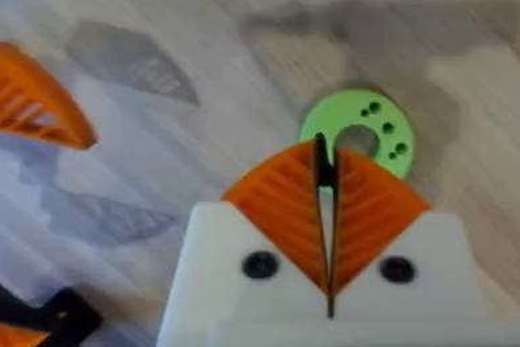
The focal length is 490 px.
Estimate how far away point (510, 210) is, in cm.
41.2
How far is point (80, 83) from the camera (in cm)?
38.5
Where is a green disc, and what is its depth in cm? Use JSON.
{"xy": [350, 108], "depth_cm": 37.0}
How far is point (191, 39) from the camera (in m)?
0.38
